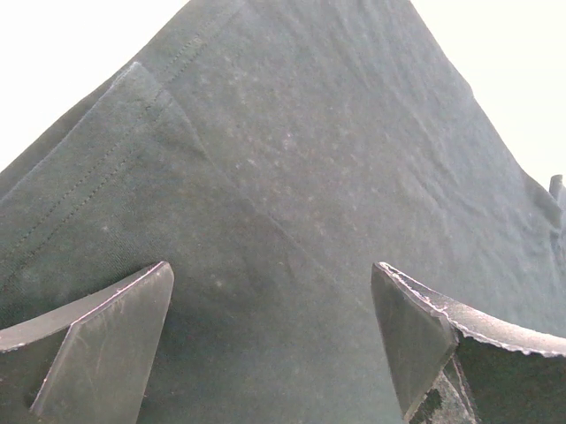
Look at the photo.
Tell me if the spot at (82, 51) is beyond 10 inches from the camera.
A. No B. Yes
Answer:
A.
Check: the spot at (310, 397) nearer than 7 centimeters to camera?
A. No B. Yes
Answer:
A.
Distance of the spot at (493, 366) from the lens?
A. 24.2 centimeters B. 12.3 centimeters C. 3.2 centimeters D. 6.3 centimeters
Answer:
D.
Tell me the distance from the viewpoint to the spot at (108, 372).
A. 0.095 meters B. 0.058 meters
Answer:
A.
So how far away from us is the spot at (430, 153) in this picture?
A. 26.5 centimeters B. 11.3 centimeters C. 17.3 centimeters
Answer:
A.
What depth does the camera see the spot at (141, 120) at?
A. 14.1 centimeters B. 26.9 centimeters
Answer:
A.
